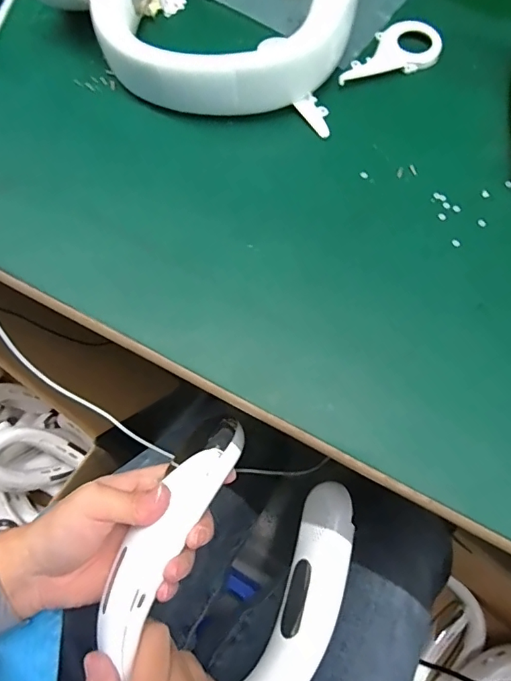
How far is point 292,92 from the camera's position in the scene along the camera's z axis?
33.4 centimetres

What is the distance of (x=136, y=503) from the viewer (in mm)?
306

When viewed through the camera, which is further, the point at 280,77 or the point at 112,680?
the point at 280,77

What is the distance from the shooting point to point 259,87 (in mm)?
320

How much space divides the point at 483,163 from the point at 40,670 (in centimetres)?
46.1

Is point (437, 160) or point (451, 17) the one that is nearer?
point (437, 160)

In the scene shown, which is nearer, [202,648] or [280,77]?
[280,77]

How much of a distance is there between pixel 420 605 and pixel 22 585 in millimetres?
346

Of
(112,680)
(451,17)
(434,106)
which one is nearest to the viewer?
(112,680)

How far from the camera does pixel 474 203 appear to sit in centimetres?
31.7

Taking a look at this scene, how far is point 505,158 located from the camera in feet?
1.078

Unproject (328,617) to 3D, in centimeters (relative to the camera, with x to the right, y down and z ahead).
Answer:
(5.9, 22.5, 37.9)

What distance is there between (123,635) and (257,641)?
0.525ft

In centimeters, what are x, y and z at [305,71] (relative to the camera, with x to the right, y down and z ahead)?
(3.5, -18.7, 32.5)

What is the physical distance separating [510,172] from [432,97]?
0.084 meters

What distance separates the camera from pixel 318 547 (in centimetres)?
39.8

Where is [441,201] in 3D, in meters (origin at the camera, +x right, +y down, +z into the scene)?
(0.127, -0.095, 0.318)

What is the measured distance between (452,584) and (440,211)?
2.889 feet

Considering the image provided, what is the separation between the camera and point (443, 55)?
0.367 metres

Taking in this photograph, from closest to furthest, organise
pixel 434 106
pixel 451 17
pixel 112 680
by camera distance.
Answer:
pixel 112 680 < pixel 434 106 < pixel 451 17

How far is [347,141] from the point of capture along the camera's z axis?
0.336m

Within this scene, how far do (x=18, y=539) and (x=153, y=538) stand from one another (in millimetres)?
91

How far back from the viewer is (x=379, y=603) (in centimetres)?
42.2
